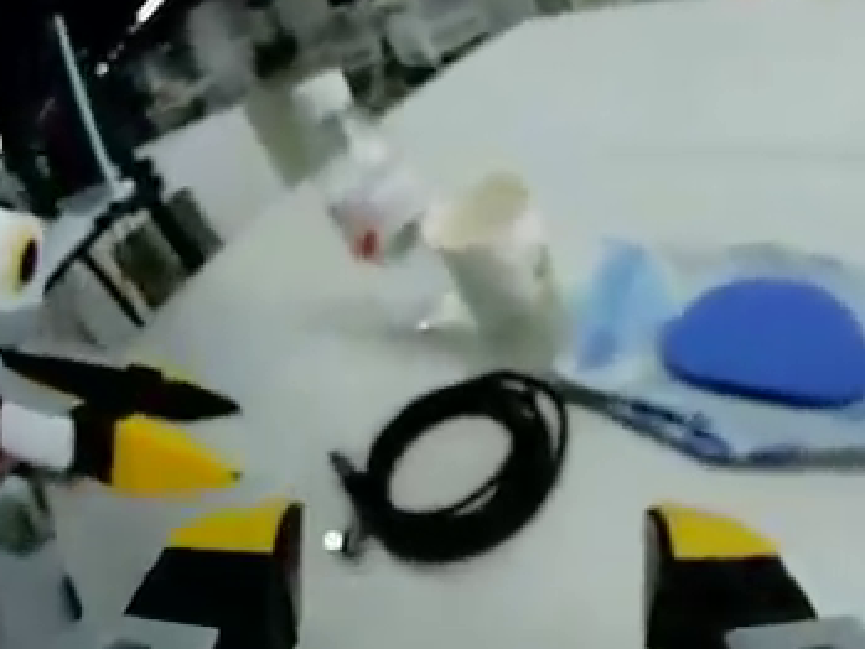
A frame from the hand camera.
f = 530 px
In the picture, if the blue disc slid a little to the left, would the sideways gap between the blue disc and the cup widen?
Answer: No
Which way would a fan aimed from the cup at the blue disc push the air, left or right as seen by the camera?
Answer: Right
